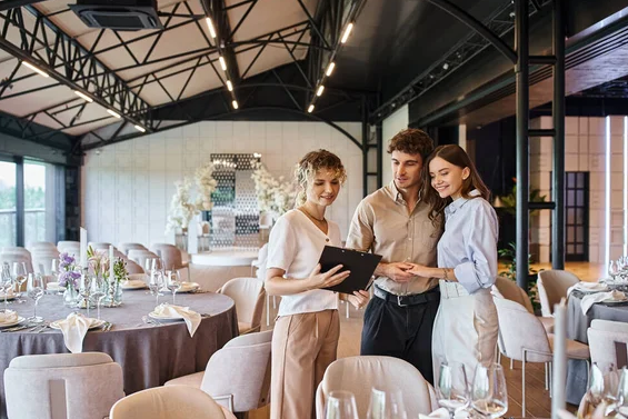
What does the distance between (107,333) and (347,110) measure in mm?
13812

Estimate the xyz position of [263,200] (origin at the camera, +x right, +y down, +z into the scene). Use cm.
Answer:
(-101, -18, 1151)

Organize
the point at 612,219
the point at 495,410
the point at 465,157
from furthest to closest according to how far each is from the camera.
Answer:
the point at 612,219
the point at 465,157
the point at 495,410

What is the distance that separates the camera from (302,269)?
270 centimetres

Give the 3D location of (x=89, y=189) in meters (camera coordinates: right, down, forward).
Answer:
(-6.47, -0.58, 16.40)

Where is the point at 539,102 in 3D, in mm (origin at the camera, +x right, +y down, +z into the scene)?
(3625, -1715, 9234)

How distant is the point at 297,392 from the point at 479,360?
85 centimetres

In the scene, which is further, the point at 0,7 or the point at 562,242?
the point at 562,242

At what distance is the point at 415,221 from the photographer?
2884 millimetres

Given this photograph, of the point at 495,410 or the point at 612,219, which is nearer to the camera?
the point at 495,410

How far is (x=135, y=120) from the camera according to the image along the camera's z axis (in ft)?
44.3

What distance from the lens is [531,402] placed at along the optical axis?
4801 millimetres

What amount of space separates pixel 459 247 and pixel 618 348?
5.01 ft

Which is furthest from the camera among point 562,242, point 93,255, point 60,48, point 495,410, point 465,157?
point 60,48

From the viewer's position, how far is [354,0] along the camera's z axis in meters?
6.24

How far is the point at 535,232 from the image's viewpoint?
15463 mm

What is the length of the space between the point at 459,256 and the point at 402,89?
32.0ft

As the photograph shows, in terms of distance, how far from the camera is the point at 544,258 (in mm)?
15485

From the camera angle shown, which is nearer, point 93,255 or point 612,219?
point 93,255

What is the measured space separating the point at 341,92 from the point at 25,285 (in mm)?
11326

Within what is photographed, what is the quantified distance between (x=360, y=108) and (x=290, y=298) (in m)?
14.3

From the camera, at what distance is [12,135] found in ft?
38.1

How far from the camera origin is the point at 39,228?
1425 centimetres
